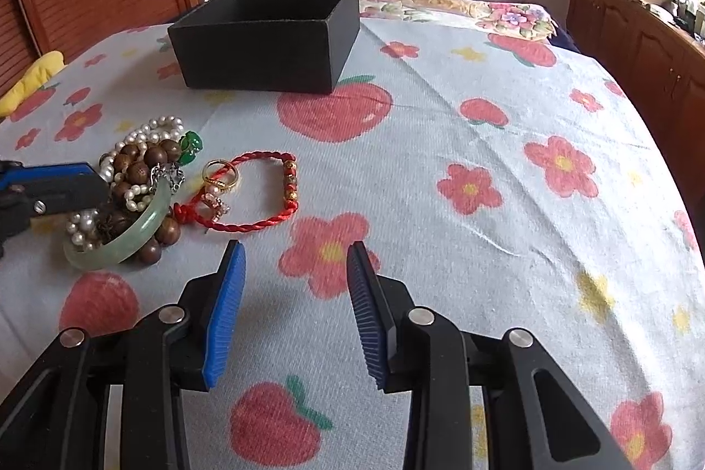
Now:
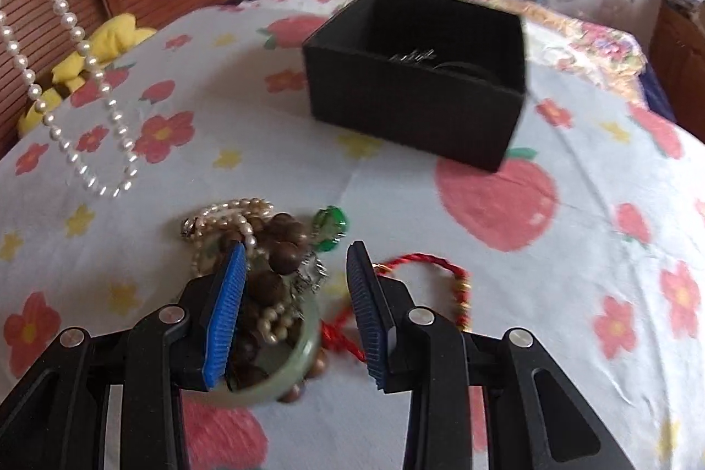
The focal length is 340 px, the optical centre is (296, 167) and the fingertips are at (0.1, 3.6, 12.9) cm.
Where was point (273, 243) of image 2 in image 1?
[146, 147]
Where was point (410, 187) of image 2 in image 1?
[255, 115]
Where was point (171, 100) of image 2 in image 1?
[87, 100]
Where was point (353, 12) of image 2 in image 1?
[217, 4]
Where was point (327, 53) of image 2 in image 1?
[184, 29]
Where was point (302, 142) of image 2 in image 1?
[178, 105]
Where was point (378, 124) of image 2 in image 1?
[231, 77]
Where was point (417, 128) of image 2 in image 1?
[258, 72]
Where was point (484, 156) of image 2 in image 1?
[316, 83]
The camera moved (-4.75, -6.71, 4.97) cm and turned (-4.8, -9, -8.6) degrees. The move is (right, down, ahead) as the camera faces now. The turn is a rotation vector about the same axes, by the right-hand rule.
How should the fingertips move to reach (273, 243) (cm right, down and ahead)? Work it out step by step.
Same point in image 1: (146, 147)
Lens distortion: small
With the camera's turn undone = (146, 147) rotated by (4.8, 9, 8.6) degrees = (211, 103)
Parallax in y = 103 - 243 = -140 px
Pixels from centre = 103 - 167 = -64 px
Depth = (focal length * move down - pixels from centre * move ahead) / parallax = (340 * (-6.71) - (-64) * 4.97) / (-140) = (-2281.4 - (-318.08)) / (-140) = -1963.32 / (-140) = 14.0 cm
Right of the camera = (x - centre x) * depth / focal length = (273 - 296) * 14.0 / 340 = -0.9 cm
Down from the camera = (y - centre y) * depth / focal length = (243 - 167) * 14.0 / 340 = 3.1 cm
Offset = (right, down, depth) - fingertips = (-0.9, 3.1, 14.0) - (0.1, 3.6, 12.9) = (-1.0, -0.5, 1.1) cm
If I closed now, would that point be between the fingertips? maybe
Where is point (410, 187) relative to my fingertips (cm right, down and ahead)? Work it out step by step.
Same point in image 1: (255, 115)
Lens distortion: small
With the camera's turn undone = (255, 115) rotated by (4.8, 9, 8.6) degrees = (319, 84)
Parallax in y = 84 - 187 = -103 px
Pixels from centre = 84 - 167 = -83 px
Depth = (focal length * move down - pixels from centre * move ahead) / parallax = (340 * (-6.71) - (-83) * 4.97) / (-103) = (-2281.4 - (-412.51)) / (-103) = -1868.89 / (-103) = 18.1 cm
Right of the camera ~ 6.4 cm
Down from the camera ~ 1.1 cm
Offset = (right, down, depth) - fingertips = (6.4, 1.1, 18.1) - (0.1, 3.6, 12.9) = (6.3, -2.5, 5.2) cm
If I closed now, would that point be between the fingertips? no
